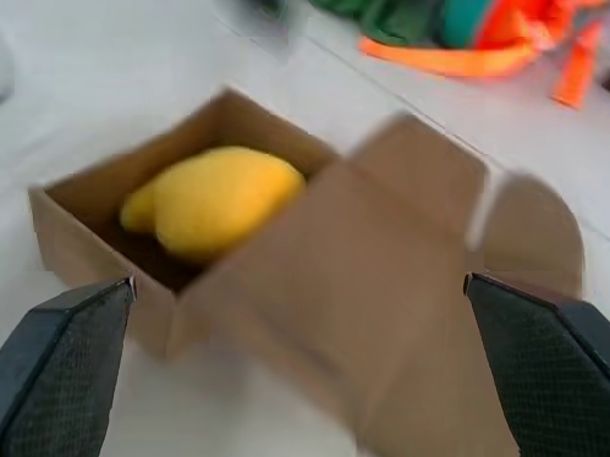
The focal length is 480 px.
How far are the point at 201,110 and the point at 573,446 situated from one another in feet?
0.90

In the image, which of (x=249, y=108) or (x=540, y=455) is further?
(x=249, y=108)

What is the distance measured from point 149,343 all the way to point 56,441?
16.5cm

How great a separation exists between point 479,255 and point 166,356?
0.20 m

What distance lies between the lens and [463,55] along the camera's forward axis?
572 mm

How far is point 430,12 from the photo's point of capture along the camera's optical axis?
598 millimetres

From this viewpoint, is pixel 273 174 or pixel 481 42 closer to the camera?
pixel 273 174

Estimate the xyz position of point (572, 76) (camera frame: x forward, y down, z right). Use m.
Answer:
(0.628, -0.191, 0.335)

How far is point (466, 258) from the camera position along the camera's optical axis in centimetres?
29.9

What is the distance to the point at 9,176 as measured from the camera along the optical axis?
308 millimetres

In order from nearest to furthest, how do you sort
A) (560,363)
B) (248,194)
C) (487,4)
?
(560,363)
(248,194)
(487,4)

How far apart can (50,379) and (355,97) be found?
470mm

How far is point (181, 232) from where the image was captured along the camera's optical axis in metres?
0.24

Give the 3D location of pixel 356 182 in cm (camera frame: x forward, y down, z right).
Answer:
(28.6, -2.7, 2.9)

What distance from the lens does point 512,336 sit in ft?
0.28

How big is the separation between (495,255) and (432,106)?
253 mm

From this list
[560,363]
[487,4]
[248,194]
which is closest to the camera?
[560,363]

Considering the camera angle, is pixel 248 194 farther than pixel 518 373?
Yes

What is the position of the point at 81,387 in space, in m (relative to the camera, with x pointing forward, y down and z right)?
(0.072, 0.025, -0.035)

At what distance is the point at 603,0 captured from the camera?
57.4 centimetres

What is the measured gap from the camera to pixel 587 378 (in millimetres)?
66

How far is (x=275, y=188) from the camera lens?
10.03 inches

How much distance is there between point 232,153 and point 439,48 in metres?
0.45
